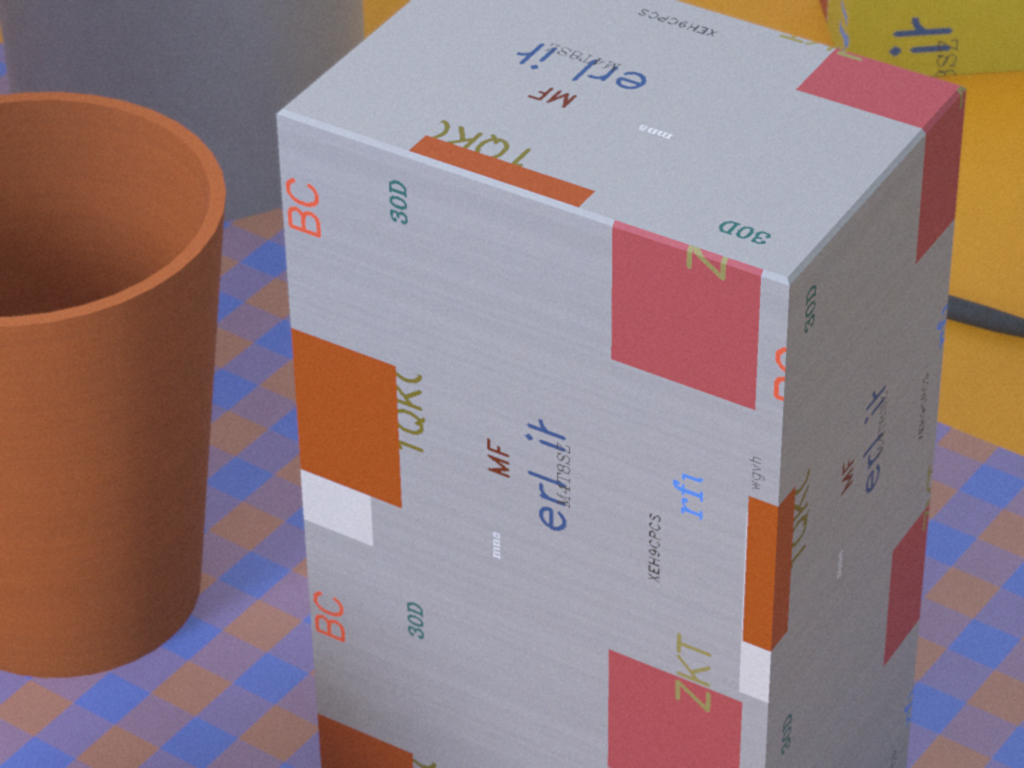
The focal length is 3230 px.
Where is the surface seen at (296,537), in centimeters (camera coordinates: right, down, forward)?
(-4.7, 3.3, 69.7)

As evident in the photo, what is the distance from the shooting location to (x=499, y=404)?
54.7cm

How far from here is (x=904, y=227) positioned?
53.6 centimetres

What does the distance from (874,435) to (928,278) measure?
0.029 metres

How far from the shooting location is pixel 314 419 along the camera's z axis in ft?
1.886

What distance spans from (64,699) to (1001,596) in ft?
0.645

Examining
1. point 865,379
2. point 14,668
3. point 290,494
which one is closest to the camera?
point 865,379

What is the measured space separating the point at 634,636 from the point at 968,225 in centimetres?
25.6

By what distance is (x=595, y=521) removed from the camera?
0.550m

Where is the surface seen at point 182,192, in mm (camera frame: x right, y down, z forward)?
(-66, -38, 647)

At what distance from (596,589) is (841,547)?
0.142 ft

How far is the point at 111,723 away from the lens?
2.141 feet

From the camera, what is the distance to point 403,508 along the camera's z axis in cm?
57.5

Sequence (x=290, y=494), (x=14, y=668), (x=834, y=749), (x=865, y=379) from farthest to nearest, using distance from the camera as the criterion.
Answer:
1. (x=290, y=494)
2. (x=14, y=668)
3. (x=834, y=749)
4. (x=865, y=379)

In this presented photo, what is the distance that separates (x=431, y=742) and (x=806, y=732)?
7.5 centimetres

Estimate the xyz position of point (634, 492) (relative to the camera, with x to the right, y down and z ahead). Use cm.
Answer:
(2.1, 1.8, 54.1)

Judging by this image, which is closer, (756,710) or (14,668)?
(756,710)

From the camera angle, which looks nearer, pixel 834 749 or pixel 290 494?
pixel 834 749

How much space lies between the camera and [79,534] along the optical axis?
24.98 inches

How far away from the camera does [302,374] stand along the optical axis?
22.44 inches

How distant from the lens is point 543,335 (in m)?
0.532

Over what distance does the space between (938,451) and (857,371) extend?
184 millimetres
